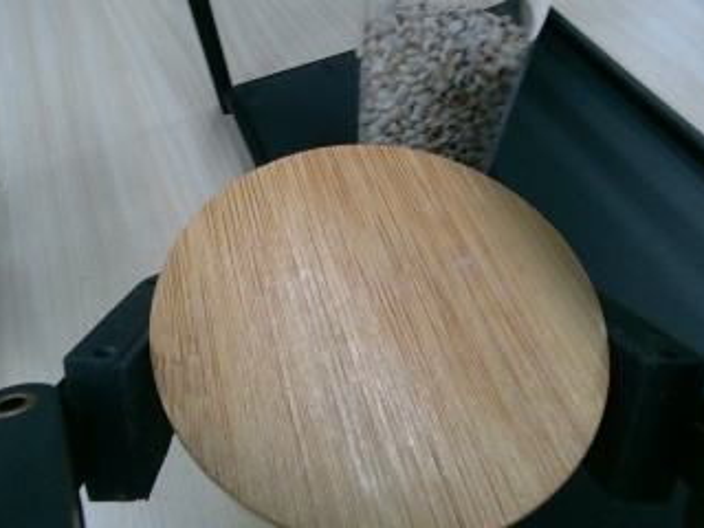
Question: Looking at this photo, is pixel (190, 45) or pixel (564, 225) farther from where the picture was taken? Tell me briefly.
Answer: Pixel (190, 45) is further away.

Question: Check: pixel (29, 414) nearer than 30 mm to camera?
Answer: no

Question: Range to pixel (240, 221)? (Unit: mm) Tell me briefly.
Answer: Looks like 86 mm.

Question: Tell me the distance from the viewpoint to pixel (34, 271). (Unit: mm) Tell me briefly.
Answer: Its depth is about 291 mm.

